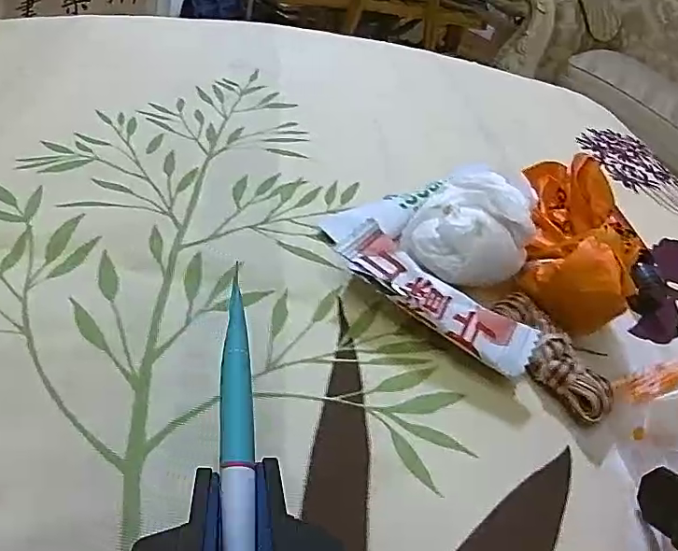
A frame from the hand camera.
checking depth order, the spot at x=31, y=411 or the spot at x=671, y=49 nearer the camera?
spot at x=31, y=411
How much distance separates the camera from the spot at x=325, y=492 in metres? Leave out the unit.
0.138
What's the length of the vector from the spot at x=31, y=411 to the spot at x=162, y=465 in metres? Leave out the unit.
0.039
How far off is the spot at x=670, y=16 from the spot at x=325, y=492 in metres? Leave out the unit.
2.242
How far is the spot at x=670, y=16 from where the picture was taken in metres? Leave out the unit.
1.694
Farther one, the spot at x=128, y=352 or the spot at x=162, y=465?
spot at x=128, y=352
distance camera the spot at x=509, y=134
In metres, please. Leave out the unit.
0.351
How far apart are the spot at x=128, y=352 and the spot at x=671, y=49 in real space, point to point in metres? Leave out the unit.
2.218
